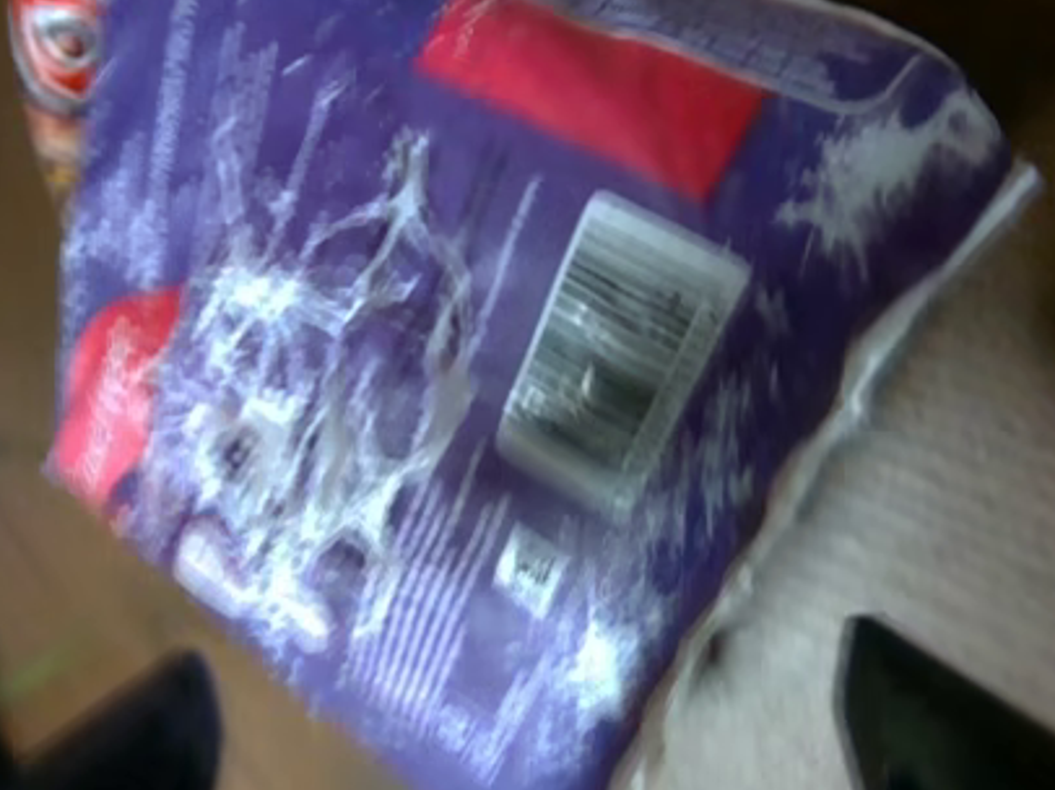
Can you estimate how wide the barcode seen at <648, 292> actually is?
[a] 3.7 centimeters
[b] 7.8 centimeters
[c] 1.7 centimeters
c
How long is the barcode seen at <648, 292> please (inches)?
1.2 inches
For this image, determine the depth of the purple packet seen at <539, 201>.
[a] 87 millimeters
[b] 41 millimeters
a
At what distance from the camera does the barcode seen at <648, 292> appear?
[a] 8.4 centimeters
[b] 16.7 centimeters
a
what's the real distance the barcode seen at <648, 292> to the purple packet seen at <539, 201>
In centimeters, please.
1.5 centimeters
